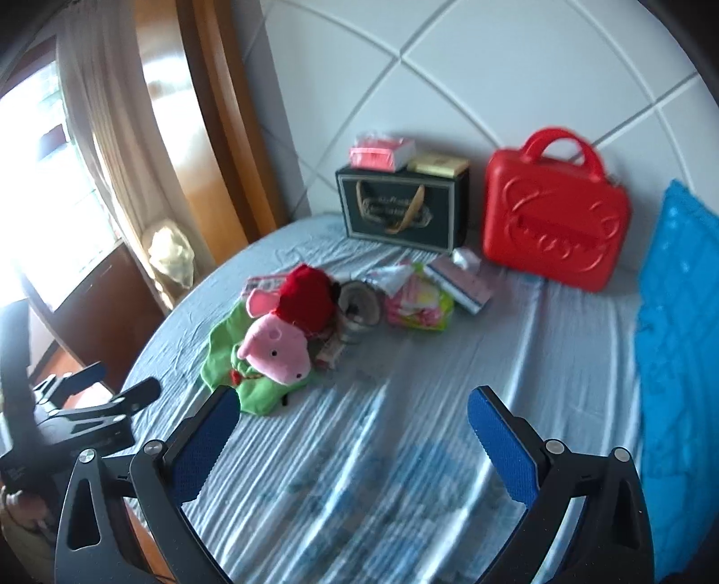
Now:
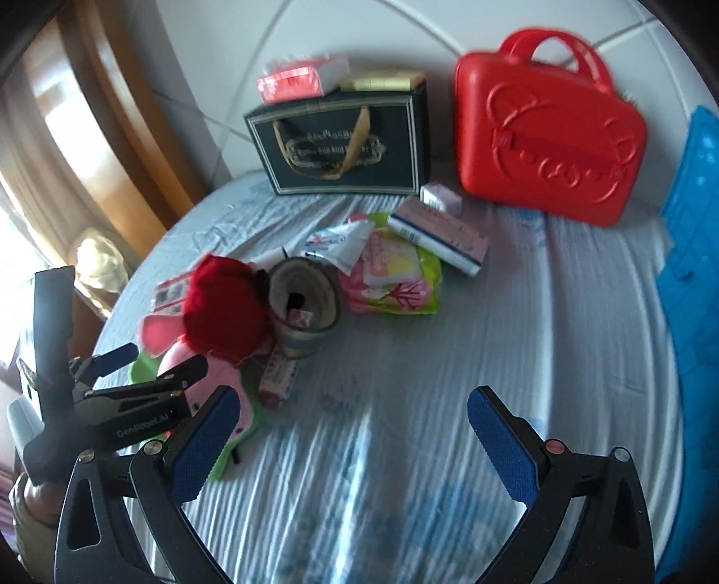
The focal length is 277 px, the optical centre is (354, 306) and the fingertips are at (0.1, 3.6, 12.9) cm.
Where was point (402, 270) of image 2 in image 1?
[427, 301]
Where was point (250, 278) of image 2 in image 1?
[329, 285]
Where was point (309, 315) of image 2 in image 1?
[360, 319]
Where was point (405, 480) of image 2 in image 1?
[401, 432]
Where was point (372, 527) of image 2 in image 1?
[370, 460]
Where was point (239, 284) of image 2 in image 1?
[322, 287]
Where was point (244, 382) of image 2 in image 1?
[308, 349]
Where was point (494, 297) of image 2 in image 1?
[488, 330]
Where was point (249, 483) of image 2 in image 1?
[289, 419]
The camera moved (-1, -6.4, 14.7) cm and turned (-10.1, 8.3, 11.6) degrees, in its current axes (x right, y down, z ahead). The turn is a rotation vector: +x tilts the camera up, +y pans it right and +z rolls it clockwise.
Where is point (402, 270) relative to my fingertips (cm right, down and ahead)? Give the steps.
Same point in image 1: (427, 301)
Lens distortion: small
Corrected for the turn = (427, 301) rotated by (10.1, -8.3, -11.6) degrees = (379, 242)
Shift in y = 242 - 270 = -28 px
Pixels from centre = 242 - 306 = -64 px
Depth = (focal length * move down - pixels from centre * move ahead) / shift = (277 * (-6.4) - (-64) * 14.7) / (-28) = (-1772.8 - (-940.8)) / (-28) = -832 / (-28) = 29.7 cm
Right of the camera = (x - centre x) * depth / focal length = (402 - 354) * 29.7 / 277 = 5.1 cm
Down from the camera = (y - centre y) * depth / focal length = (270 - 306) * 29.7 / 277 = -3.9 cm
Offset = (right, down, depth) - fingertips = (5.1, -3.9, 29.7) - (0.1, 3.6, 12.9) = (5.0, -7.5, 16.8) cm
If I closed now, would that point be between the fingertips? no
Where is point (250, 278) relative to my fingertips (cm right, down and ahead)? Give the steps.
Same point in image 1: (329, 285)
Lens distortion: small
Corrected for the turn = (329, 285) rotated by (10.1, -8.3, -11.6) degrees = (278, 244)
Shift in y = 244 - 278 = -34 px
Pixels from centre = 244 - 306 = -62 px
Depth = (focal length * move down - pixels from centre * move ahead) / shift = (277 * (-6.4) - (-62) * 14.7) / (-34) = (-1772.8 - (-911.4)) / (-34) = -861.4 / (-34) = 25.3 cm
Right of the camera: about -10.0 cm
Down from the camera: about -2.7 cm
Offset = (right, down, depth) - fingertips = (-10.0, -2.7, 25.3) - (0.1, 3.6, 12.9) = (-10.1, -6.3, 12.4) cm
If I closed now, would that point be between the fingertips? no
